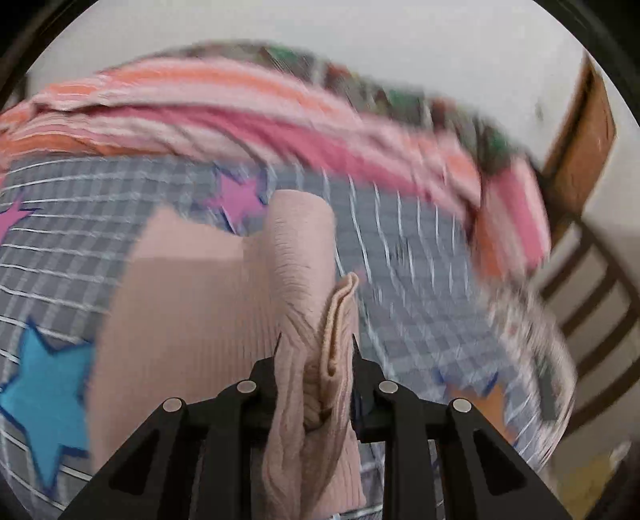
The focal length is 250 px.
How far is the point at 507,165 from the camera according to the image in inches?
14.93

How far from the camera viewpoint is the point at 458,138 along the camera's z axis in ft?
1.424

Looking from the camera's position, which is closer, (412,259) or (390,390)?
(390,390)

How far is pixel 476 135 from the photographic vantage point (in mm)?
418

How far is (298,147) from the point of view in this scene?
1.151 ft

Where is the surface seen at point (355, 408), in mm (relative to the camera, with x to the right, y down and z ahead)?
(13, 43, 72)

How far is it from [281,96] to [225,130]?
109 millimetres

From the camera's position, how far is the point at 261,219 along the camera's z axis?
0.331m

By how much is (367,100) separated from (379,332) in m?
0.495

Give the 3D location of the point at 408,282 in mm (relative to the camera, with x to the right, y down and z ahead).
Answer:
(138, 7, 351)

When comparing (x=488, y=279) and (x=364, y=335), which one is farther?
(x=488, y=279)

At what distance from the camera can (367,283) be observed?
316 millimetres

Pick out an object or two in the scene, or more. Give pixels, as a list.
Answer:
- small pale pink knitted garment [192, 303]

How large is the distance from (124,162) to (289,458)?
0.442 metres

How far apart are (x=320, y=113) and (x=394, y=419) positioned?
0.426 metres

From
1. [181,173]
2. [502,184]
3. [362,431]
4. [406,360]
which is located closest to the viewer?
[362,431]

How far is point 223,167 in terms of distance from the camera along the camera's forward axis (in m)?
0.335

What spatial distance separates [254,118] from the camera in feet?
1.037
